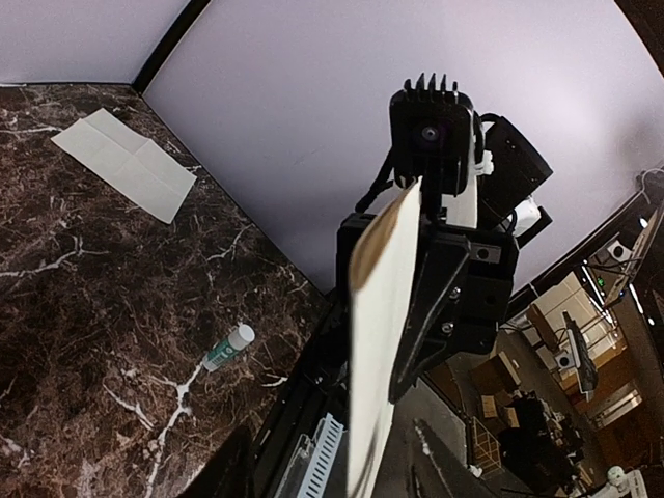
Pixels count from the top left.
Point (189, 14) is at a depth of 26.9 inches.
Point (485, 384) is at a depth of 124.2 inches.
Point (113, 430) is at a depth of 11.2 inches.
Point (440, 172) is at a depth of 6.2 inches.
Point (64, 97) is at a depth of 20.1 inches.
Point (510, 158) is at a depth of 8.3 inches.
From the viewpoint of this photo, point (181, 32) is 28.0 inches away.
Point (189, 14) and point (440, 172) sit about 32.9 inches from each other.
